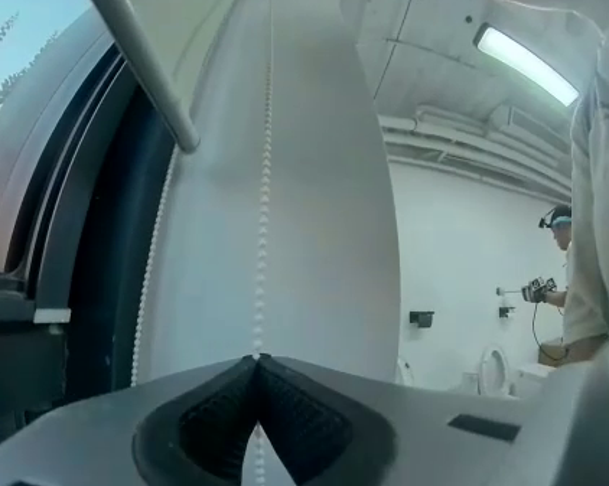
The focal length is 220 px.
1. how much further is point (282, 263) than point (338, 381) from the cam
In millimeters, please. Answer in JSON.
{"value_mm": 100}
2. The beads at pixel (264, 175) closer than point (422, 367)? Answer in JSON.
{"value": true}
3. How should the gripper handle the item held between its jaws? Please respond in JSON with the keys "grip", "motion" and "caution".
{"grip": "Close the jaws firmly enough to prevent slipping, without crushing what is held.", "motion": "Pull smoothly and steadily along its length.", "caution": "Avoid jerking it or pulling it sideways, and stop if resistance increases."}
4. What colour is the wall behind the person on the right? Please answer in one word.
White
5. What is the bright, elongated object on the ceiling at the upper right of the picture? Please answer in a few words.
A ceiling light fixture
